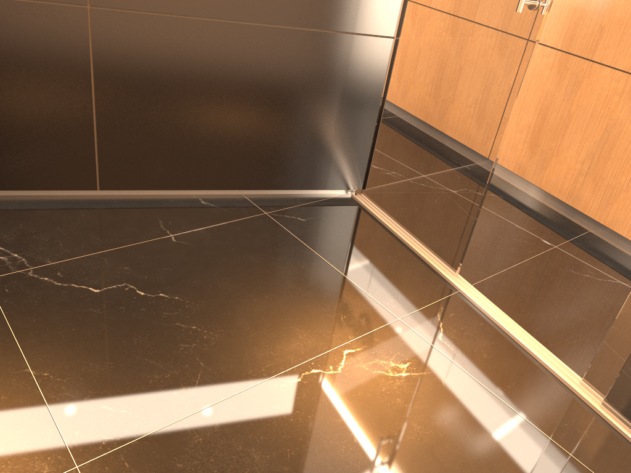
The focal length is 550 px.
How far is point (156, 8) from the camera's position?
2.41 metres

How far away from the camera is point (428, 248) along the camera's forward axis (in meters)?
2.80

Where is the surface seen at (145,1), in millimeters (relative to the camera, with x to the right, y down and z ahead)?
(-744, -1027, 2387)

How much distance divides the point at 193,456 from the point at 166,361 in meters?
0.40

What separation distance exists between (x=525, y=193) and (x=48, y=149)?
2960 mm

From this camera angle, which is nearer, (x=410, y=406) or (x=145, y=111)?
(x=410, y=406)

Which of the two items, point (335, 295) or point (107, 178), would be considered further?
point (107, 178)

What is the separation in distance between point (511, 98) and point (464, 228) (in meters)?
0.63

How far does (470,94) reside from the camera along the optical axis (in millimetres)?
2419

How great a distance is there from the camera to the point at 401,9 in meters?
2.75

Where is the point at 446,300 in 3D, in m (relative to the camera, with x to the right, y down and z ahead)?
(0.60, 0.29, 2.50)

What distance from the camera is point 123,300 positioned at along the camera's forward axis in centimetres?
216

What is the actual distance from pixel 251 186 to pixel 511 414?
176 cm

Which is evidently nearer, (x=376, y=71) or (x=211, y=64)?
(x=211, y=64)

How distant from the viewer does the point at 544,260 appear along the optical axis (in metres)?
2.97

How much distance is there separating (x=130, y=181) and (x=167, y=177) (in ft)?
0.61

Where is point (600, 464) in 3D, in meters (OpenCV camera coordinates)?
(0.95, 0.76, 1.82)

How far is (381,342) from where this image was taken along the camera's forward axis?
2180 mm

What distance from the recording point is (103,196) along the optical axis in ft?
9.30

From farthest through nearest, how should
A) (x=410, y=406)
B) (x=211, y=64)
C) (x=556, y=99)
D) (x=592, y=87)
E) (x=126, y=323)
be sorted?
(x=556, y=99) → (x=592, y=87) → (x=211, y=64) → (x=126, y=323) → (x=410, y=406)

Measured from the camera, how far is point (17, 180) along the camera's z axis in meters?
2.63

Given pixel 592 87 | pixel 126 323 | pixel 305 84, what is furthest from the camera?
pixel 592 87

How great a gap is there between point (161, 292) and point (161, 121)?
3.03 feet
